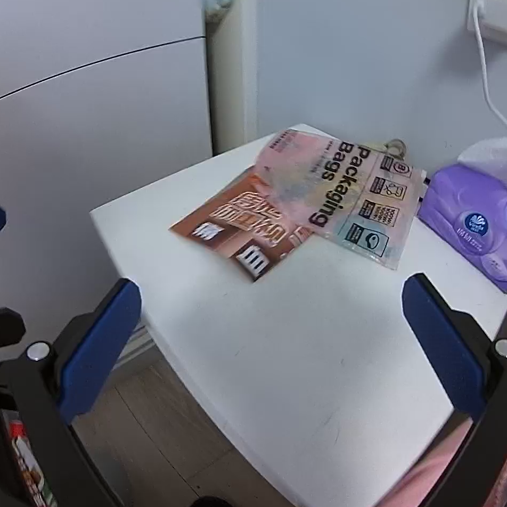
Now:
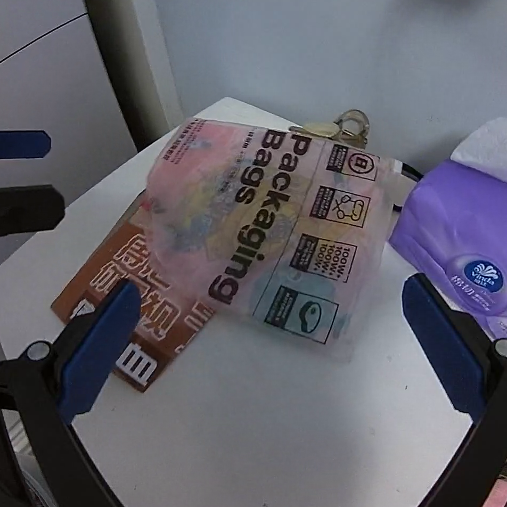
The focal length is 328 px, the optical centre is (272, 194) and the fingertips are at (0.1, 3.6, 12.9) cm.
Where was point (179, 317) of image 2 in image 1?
[286, 234]
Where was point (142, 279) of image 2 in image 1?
[257, 213]
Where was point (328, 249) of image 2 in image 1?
[381, 209]
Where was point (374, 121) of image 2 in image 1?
[409, 147]
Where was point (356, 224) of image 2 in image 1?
[398, 198]
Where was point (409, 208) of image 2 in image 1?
[431, 186]
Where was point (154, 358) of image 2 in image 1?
[268, 257]
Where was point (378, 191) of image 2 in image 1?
[411, 185]
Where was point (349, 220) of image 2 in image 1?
[394, 195]
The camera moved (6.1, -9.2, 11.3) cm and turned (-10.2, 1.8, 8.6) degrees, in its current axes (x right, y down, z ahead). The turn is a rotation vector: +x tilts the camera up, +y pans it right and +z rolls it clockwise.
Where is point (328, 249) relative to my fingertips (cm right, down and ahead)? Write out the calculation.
In image 1: (381, 209)
Lens distortion: small
With the camera's turn undone = (381, 209) rotated by (10.2, -1.8, -8.6) degrees = (368, 135)
Shift in y = 135 − 249 = -114 px
Pixels from centre = 135 − 194 = -59 px
Depth = (focal length × move down − pixels from centre × move ahead) ÷ shift = (328 × (-9.2) − (-59) × 11.3) ÷ (-114) = (-3017.6 − (-666.7)) ÷ (-114) = -2350.9 ÷ (-114) = 20.6 cm
Right of the camera = (x − centre x) × depth ÷ focal length = (328 − 272) × 20.6 ÷ 328 = 3.5 cm
Down from the camera = (y − centre y) × depth ÷ focal length = (249 − 194) × 20.6 ÷ 328 = 3.5 cm
Offset = (right, down, depth) − fingertips = (3.5, 3.5, 20.6) − (0.1, 3.6, 12.9) = (3.4, -0.1, 7.7) cm
Between the fingers? no
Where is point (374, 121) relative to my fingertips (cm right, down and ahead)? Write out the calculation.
In image 1: (409, 147)
Lens distortion: too large to triangulate
Depth ≈ 27.0 cm
Right of the camera ≈ 8.9 cm
Down from the camera ≈ -6.3 cm
Offset = (right, down, depth) − fingertips = (8.9, -6.3, 27.0) − (0.1, 3.6, 12.9) = (8.8, -9.9, 14.1) cm
Between the fingers? no
